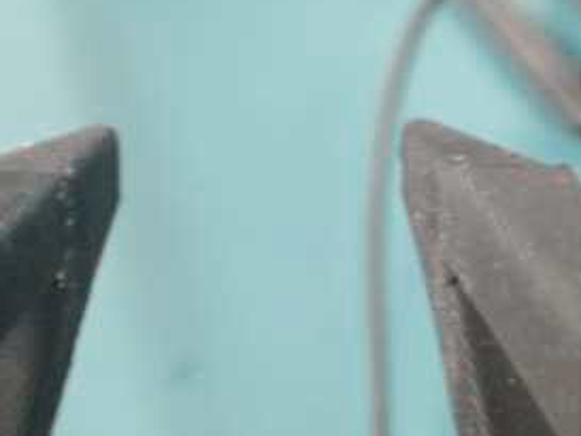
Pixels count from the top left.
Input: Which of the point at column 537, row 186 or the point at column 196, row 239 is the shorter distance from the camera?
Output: The point at column 537, row 186
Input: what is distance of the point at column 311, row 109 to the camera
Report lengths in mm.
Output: 330 mm
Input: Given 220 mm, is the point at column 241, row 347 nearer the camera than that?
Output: No
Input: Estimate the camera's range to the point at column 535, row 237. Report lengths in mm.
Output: 106 mm
